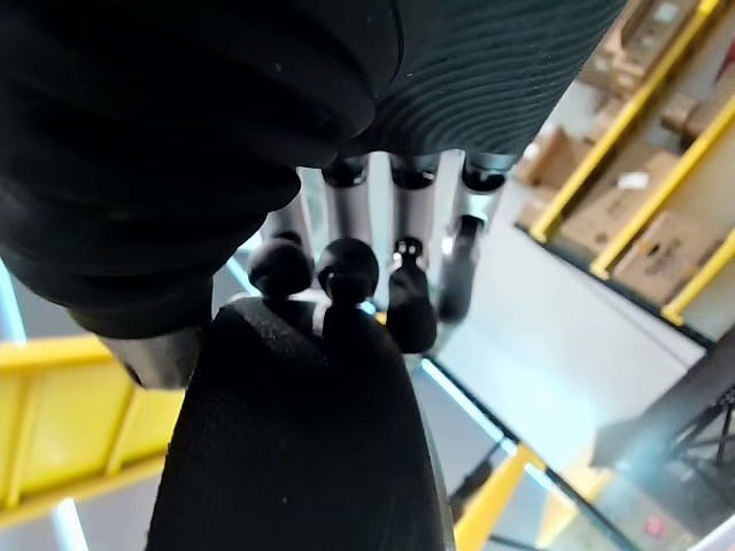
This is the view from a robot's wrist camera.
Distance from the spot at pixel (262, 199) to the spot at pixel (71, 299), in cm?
around 4.0 cm
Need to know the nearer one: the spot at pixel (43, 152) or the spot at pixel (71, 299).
the spot at pixel (43, 152)
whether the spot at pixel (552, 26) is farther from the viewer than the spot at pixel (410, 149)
no
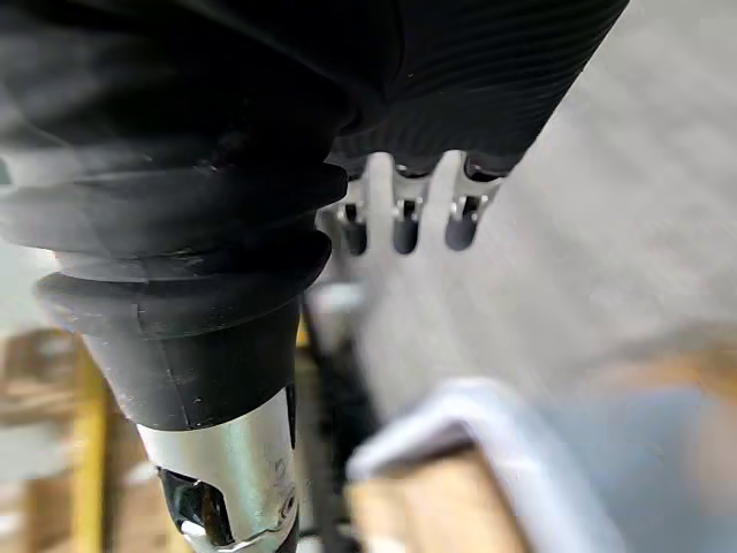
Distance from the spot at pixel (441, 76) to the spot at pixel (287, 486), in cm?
around 9.5 cm
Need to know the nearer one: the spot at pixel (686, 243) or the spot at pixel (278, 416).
the spot at pixel (278, 416)
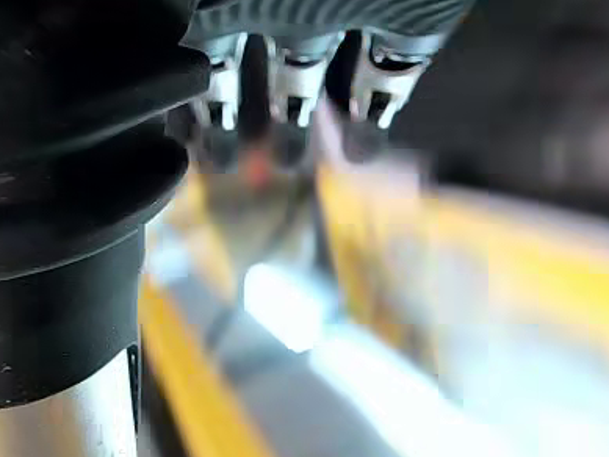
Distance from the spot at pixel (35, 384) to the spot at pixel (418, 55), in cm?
around 11.9 cm
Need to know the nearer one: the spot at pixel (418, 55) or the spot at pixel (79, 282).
the spot at pixel (79, 282)
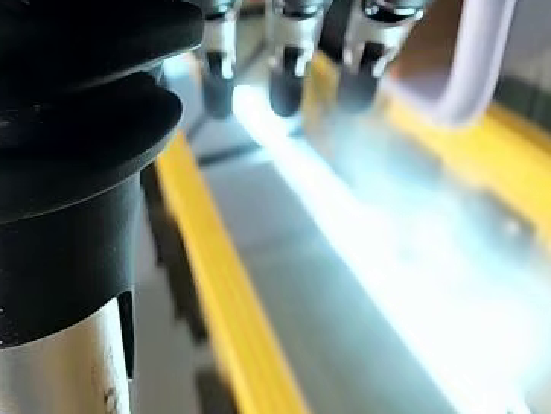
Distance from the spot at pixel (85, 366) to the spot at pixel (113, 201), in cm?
around 2.9 cm
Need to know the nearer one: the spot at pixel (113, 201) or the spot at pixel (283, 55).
the spot at pixel (113, 201)
